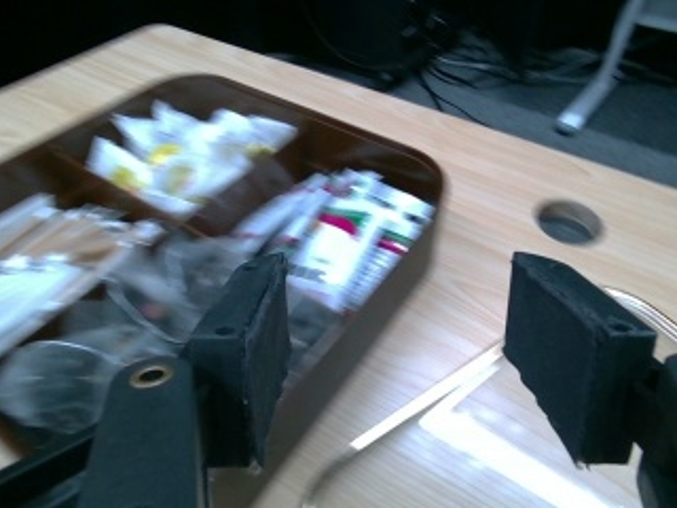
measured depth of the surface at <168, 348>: 0.224 m
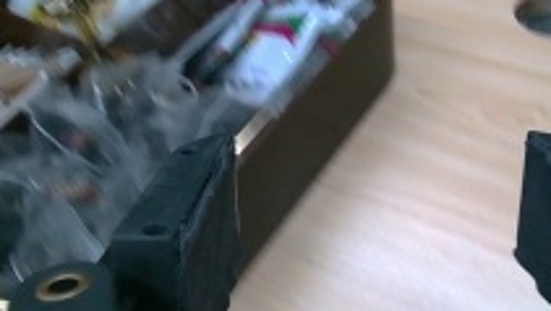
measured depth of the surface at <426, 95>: 0.318 m
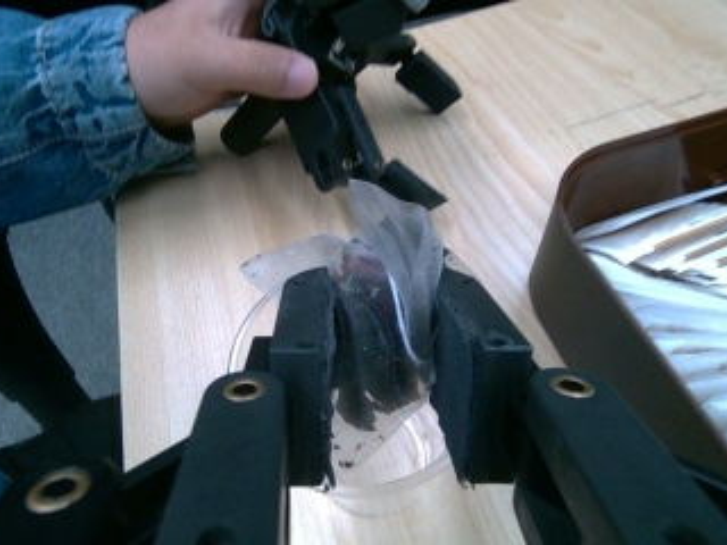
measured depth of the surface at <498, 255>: 0.263 m
